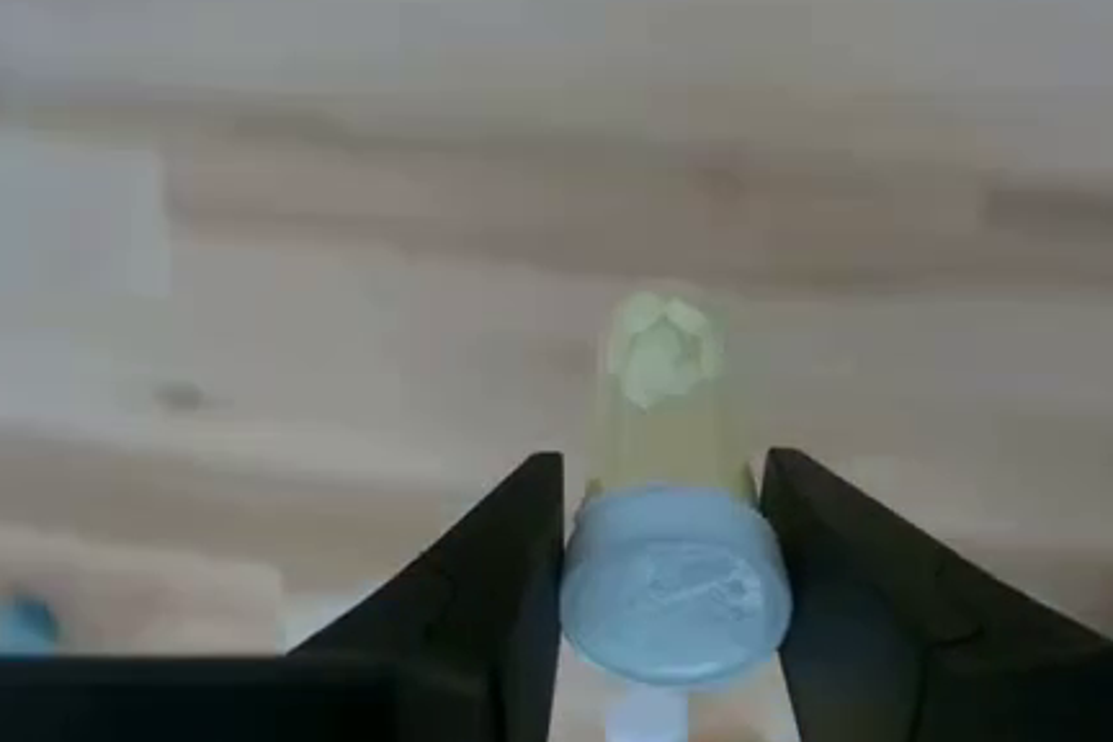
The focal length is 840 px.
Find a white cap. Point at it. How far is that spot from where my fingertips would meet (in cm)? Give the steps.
Where the fingertips would meet: at (652, 490), depth: about 10.9 cm
White cap: at (647, 720), depth: about 27.8 cm
Forward = object depth - fingertip depth = 27.8 - 10.9 = 16.9 cm
Right of the fingertips: about 1.5 cm
Down from the fingertips: about 10.6 cm
Straight-line distance = sqrt(forward^2 + right^2 + down^2) = sqrt(16.9^2 + 1.5^2 + 10.6^2) = 20.0 cm
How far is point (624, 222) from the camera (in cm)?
21.9
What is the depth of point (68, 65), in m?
0.215
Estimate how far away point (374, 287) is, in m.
0.231
